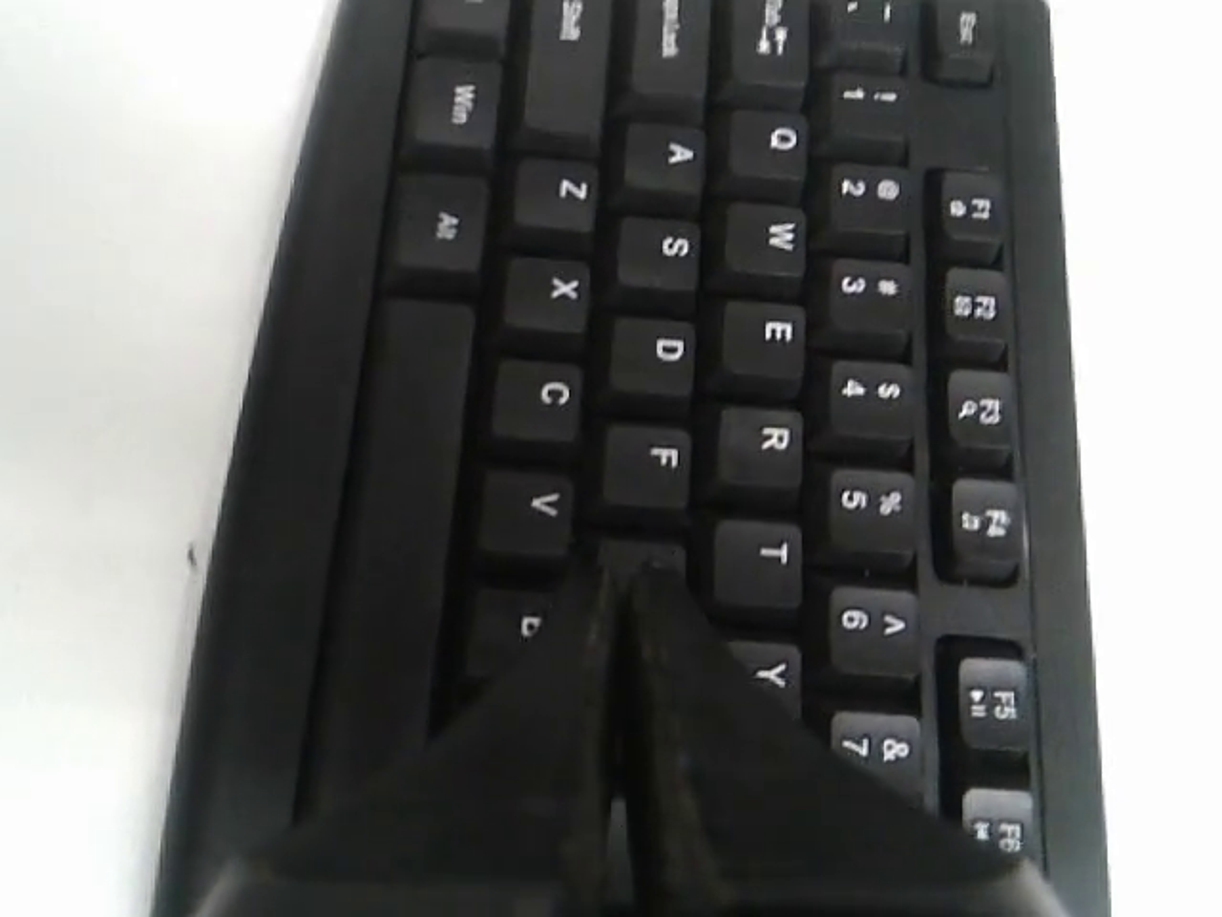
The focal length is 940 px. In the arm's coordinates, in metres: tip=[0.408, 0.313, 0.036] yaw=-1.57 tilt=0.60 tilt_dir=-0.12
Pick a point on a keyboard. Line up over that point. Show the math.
Keyboard: pixel (684, 285)
Going straight down, the gripper lands at: (599, 676)
Error right in the picture ≈ 0.013 m
Error up in the picture ≈ 0.067 m
Picture right, in the arm's axes = (cos(yaw), sin(yaw)) = (cos(-1.57), sin(-1.57)) = (0.001, -1.000)
Picture up, in the arm's axes = (-sin(yaw), cos(yaw)) = (1.000, 0.001)
Move = error right * picture right + error up * picture up = 0.013 * (0.001, -1.000) + 0.067 * (1.000, 0.001) = (0.067, -0.013) m
Goal = tip + move = (0.408, 0.313) + (0.067, -0.013) = (0.475, 0.300) m
Length of the move = sqrt(0.067^2 + (-0.013)^2) = 0.068 m
Already lined up (within 0.02 m)? 0.068 >= 0.02, so no
